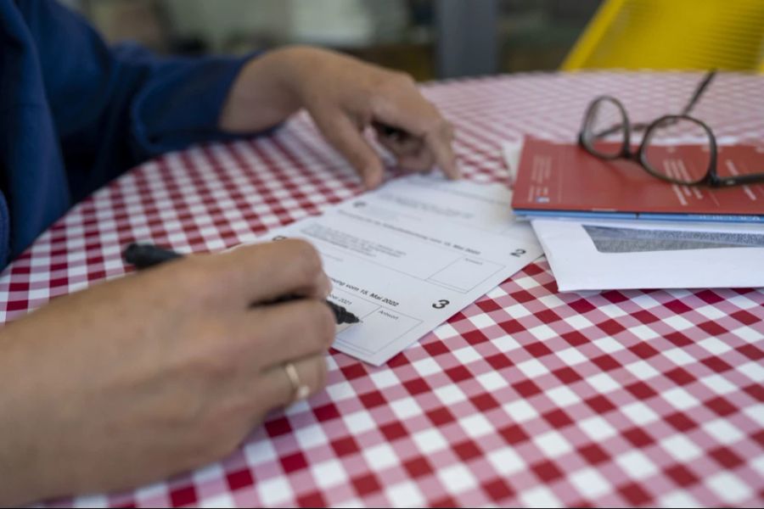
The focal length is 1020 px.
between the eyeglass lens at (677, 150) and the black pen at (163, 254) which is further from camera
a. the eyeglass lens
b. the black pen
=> a
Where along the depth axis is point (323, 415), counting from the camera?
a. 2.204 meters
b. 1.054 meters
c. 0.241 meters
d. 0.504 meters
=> d
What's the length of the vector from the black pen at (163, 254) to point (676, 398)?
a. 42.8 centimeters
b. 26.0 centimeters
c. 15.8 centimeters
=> b
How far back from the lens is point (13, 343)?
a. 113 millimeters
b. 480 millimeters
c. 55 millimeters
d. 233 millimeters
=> b
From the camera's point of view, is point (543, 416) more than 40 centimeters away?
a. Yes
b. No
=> a
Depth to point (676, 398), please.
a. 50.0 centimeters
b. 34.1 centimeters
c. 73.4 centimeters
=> a
